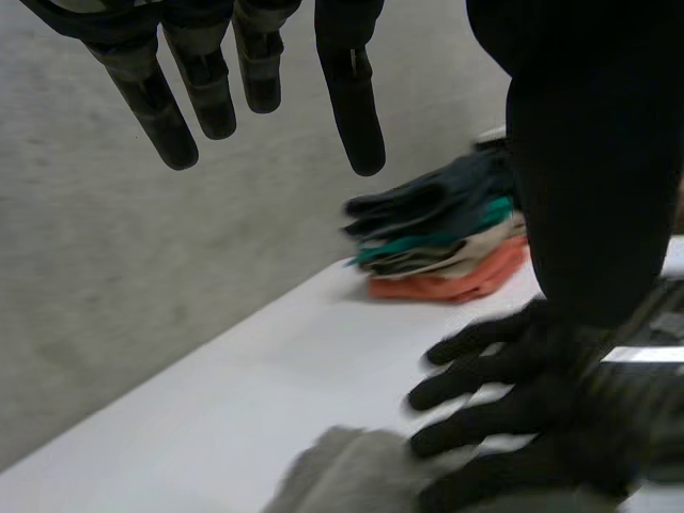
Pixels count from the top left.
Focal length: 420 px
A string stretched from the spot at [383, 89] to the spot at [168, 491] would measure 111.9 cm.
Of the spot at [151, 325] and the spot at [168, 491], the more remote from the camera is the spot at [151, 325].
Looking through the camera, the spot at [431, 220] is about 57.8 cm away.
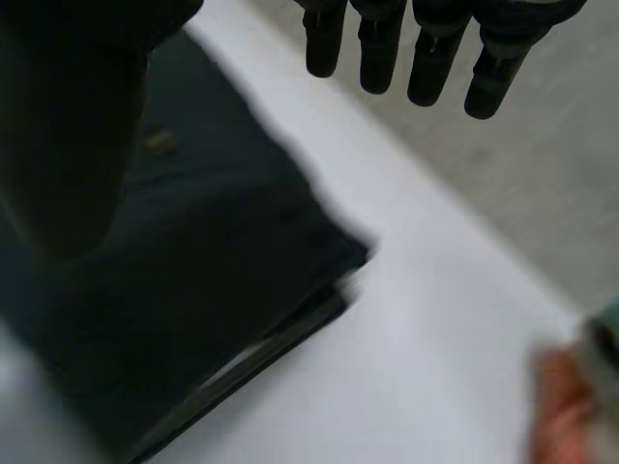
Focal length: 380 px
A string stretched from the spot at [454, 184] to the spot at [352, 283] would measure 39.7 cm.
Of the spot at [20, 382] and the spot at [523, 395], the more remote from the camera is the spot at [523, 395].
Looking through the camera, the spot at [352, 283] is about 30.1 cm away.
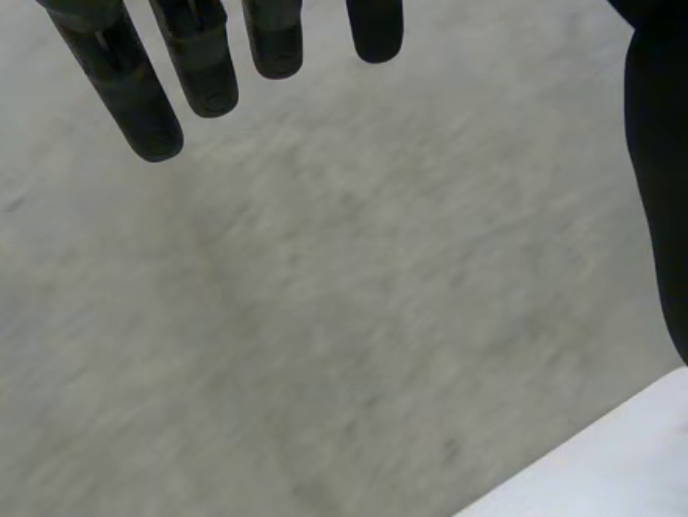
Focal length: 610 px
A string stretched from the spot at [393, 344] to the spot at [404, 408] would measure 7.7 cm.
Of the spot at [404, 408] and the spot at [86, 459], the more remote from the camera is the spot at [404, 408].
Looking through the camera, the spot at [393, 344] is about 73.2 cm away.
